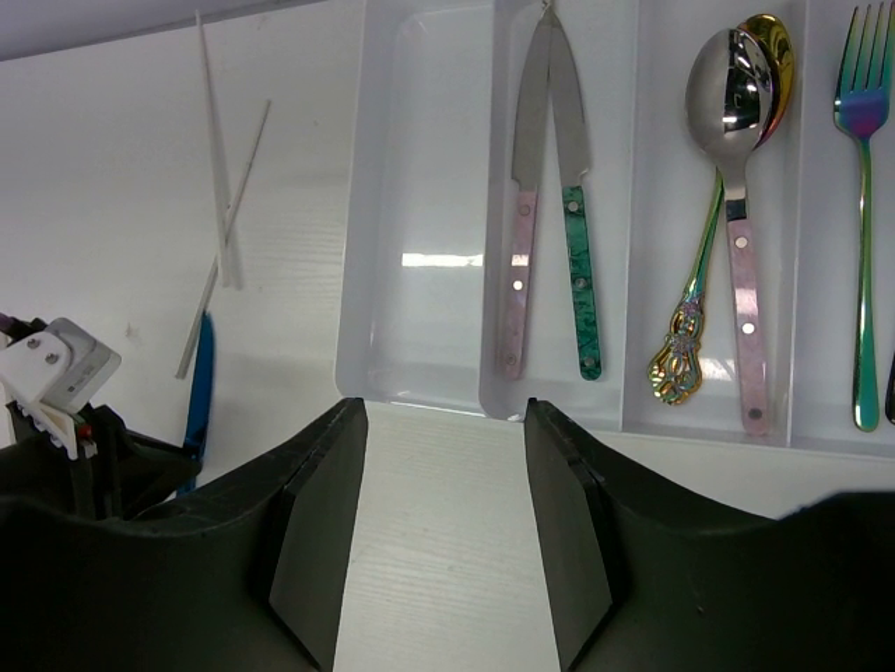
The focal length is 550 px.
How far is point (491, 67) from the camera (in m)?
0.352
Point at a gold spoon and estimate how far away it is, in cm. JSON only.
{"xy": [692, 336], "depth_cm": 30.9}
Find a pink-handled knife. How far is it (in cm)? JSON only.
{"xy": [520, 266], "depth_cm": 34.6}
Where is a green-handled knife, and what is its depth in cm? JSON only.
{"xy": [576, 266], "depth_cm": 32.8}
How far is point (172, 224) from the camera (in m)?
0.456
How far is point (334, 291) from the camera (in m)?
0.400
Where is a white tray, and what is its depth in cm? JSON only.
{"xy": [420, 322], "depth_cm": 37.4}
